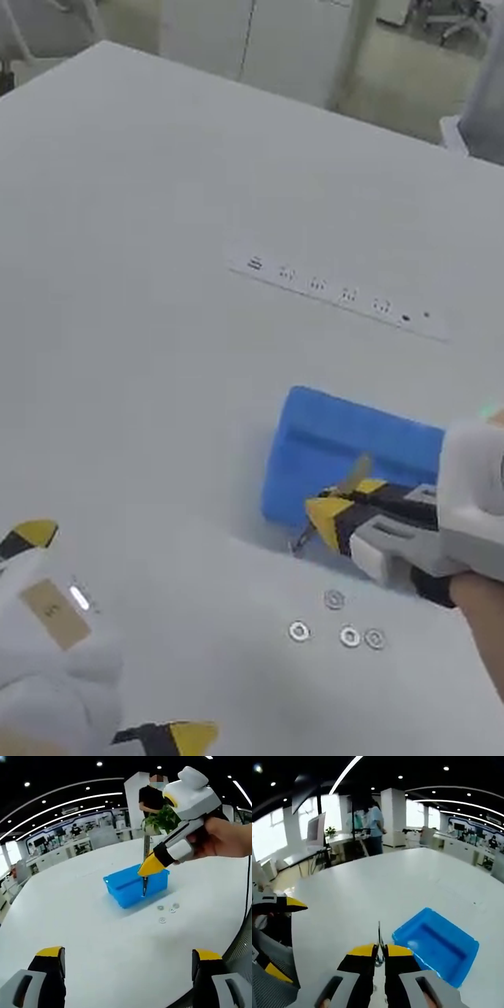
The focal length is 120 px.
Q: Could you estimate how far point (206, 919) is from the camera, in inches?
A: 8.4 inches
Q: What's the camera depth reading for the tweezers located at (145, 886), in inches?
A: 8.5 inches
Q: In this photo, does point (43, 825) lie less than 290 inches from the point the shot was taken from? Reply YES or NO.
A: YES
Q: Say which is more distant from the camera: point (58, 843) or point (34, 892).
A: Point (58, 843)
